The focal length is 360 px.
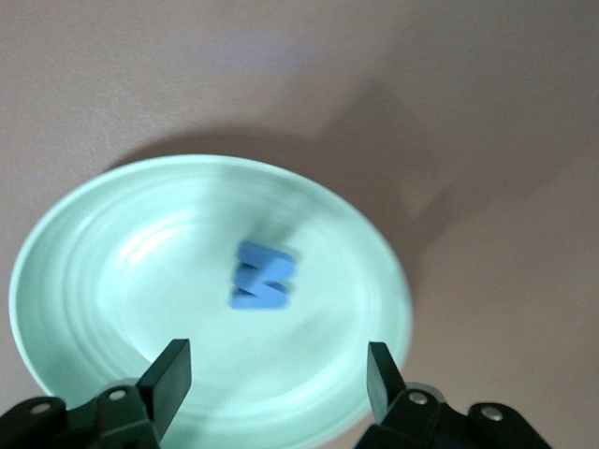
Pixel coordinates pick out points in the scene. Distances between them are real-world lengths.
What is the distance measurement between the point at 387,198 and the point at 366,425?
17.4 cm

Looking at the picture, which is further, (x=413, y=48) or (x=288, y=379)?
(x=288, y=379)

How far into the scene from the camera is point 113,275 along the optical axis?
19.3cm

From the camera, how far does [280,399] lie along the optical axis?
23.6 centimetres

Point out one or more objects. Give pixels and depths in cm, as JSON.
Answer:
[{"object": "blue letter", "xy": [262, 276], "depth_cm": 18.9}]

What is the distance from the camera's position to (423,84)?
16.4cm

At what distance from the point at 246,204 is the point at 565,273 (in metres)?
0.192

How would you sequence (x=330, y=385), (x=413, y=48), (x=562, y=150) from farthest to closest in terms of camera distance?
(x=330, y=385), (x=562, y=150), (x=413, y=48)

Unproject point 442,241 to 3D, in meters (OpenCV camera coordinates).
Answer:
(0.077, 0.007, 0.200)

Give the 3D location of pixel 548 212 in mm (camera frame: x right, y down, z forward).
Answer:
(135, -9, 196)

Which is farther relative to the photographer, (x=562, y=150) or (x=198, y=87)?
(x=562, y=150)

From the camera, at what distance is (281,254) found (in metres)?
0.187

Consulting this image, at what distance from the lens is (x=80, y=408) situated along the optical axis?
111 millimetres

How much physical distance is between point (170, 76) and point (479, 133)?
146 mm

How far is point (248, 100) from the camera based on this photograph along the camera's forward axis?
0.163m

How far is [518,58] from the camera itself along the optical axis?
162 millimetres

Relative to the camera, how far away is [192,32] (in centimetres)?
15.0

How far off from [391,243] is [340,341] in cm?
6.8
